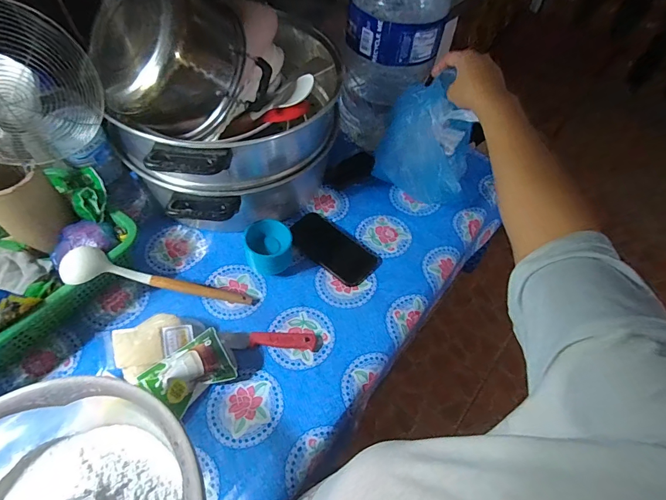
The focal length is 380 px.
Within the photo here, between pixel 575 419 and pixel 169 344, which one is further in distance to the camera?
pixel 169 344

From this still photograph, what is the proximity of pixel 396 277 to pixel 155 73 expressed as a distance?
1.465 feet

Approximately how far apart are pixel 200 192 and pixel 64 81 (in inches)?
9.19

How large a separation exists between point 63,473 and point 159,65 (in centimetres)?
47.7

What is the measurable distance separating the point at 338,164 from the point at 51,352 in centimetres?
57.0

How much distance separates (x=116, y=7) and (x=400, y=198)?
524 mm

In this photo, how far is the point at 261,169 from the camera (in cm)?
65.1

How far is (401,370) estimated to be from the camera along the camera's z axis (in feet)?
4.61

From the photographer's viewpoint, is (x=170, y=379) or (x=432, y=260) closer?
(x=170, y=379)

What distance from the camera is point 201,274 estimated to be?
24.92 inches

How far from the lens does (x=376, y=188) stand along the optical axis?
760mm

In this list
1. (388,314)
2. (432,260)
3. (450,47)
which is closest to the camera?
(388,314)

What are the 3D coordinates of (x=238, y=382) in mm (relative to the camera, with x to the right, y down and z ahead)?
(-132, 185, 533)

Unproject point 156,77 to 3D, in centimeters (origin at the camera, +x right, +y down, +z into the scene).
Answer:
(-21.7, -21.3, 47.1)

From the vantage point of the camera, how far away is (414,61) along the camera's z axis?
649 millimetres

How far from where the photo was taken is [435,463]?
0.27m

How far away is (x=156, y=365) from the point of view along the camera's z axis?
1.680 feet

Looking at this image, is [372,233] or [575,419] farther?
[372,233]

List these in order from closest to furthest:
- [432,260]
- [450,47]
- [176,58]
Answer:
[176,58] < [432,260] < [450,47]

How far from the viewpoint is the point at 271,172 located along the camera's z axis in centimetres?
66.7

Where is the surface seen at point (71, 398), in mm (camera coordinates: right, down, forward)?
(-283, 161, 416)

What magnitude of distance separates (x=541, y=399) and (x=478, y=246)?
60.9cm

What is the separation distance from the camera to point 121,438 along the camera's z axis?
0.47 meters
